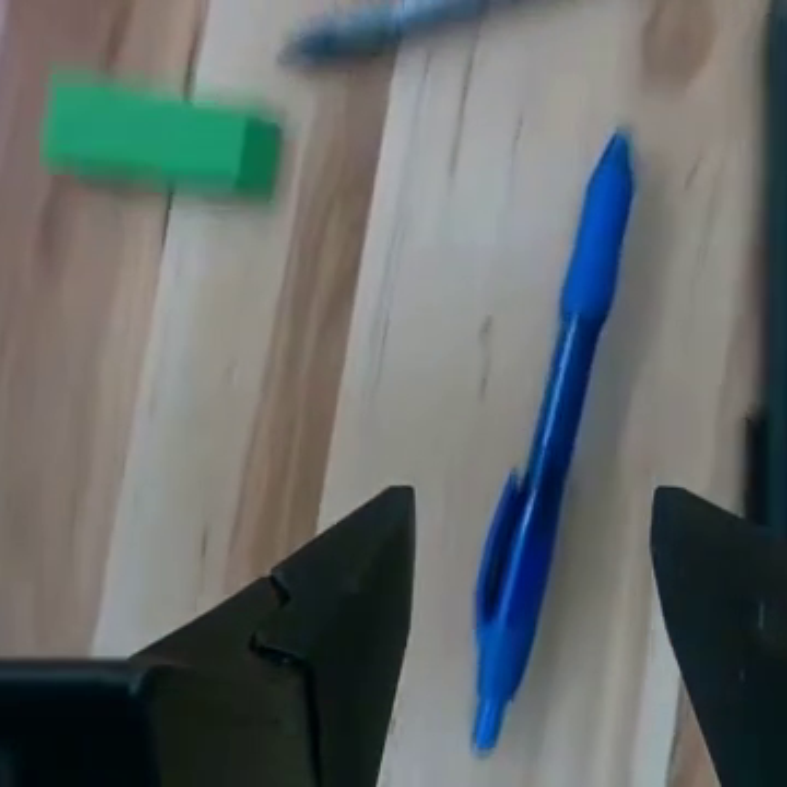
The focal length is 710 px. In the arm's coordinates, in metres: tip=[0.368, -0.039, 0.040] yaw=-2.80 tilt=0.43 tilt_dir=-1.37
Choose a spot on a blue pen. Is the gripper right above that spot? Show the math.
Blue pen: pixel (547, 447)
Going straight down, the gripper lands at: (514, 501)
Offset right in the image: about 0.008 m
Offset up in the image: about 0.012 m
Image right, in the arm's axes = (cos(yaw), sin(yaw)) = (cos(-2.80), sin(-2.80)) = (-0.942, -0.335)
Image up, in the arm's axes = (-sin(yaw), cos(yaw)) = (0.335, -0.942)
Move = offset right * image right + offset up * image up = 0.008 * (-0.942, -0.335) + 0.012 * (0.335, -0.942) = (-0.004, -0.014) m
Target = tip + move = (0.368, -0.039) + (-0.004, -0.014) = (0.364, -0.053) m
Length of the move = sqrt((-0.004)^2 + (-0.014)^2) = 0.015 m
Lined up (within 0.02 m)? 0.015 < 0.02, so yes
